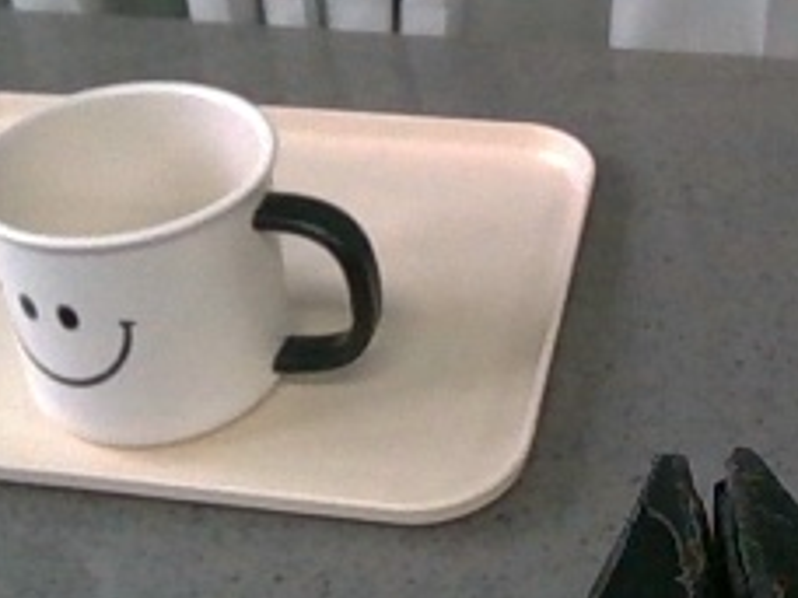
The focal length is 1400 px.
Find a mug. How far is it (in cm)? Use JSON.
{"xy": [155, 340], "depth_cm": 42.1}
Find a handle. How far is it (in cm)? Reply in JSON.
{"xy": [288, 215], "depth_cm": 43.1}
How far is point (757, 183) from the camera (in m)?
0.589
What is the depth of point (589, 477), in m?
0.440
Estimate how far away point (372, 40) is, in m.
0.705
